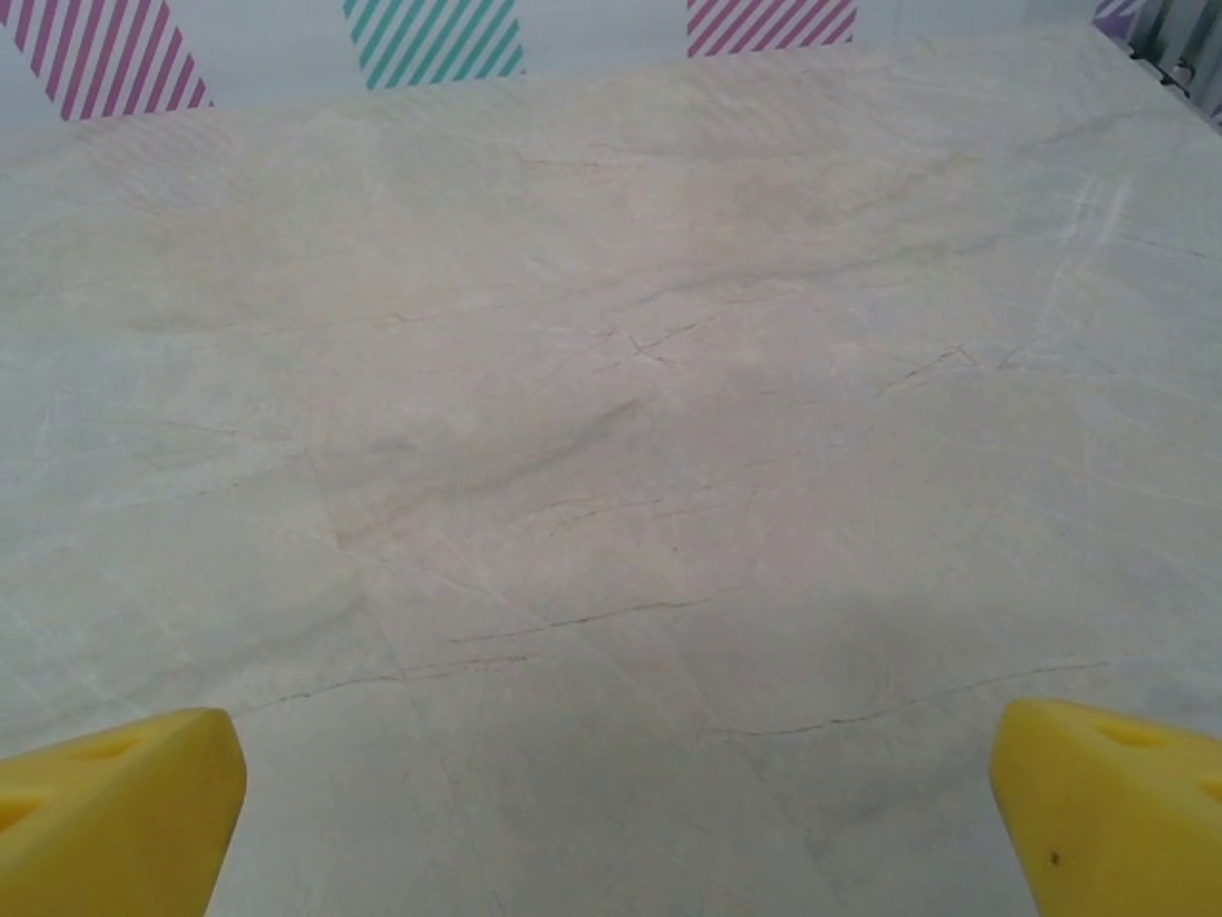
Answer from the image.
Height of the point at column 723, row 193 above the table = 0.0 cm
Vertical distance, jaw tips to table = 7.0 cm
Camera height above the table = 16.3 cm
